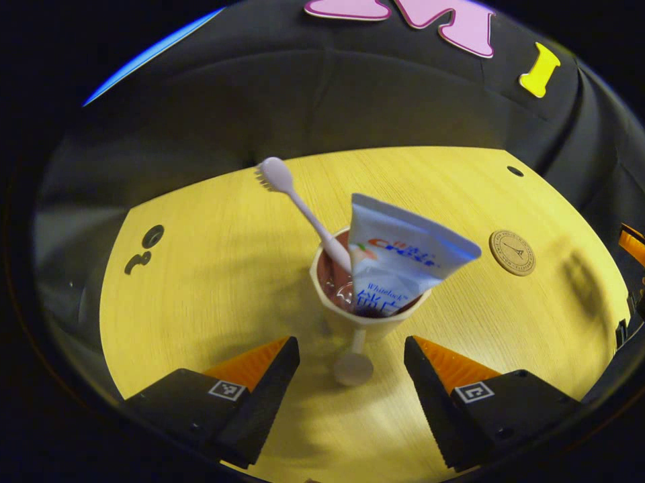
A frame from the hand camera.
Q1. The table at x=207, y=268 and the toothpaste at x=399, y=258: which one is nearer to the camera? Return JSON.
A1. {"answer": "toothpaste"}

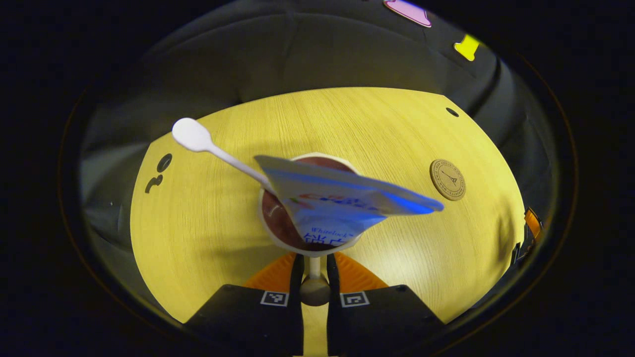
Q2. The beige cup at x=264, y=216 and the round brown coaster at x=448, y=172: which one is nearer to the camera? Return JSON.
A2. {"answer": "beige cup"}

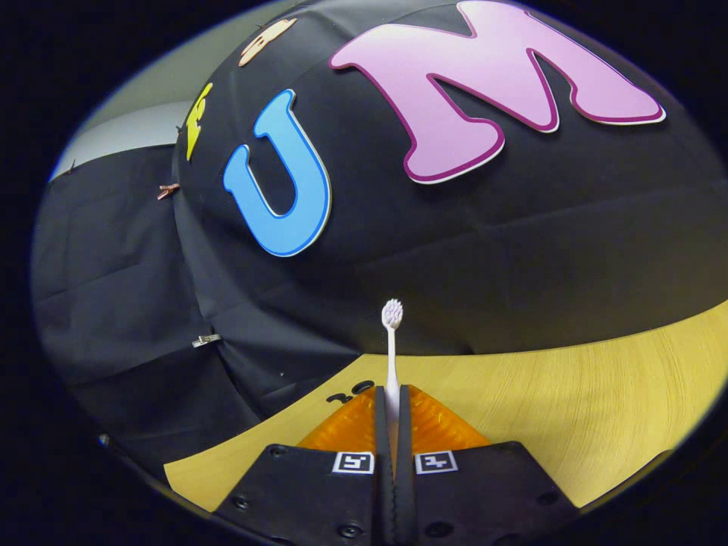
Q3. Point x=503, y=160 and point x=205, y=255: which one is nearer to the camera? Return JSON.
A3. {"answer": "point x=503, y=160"}

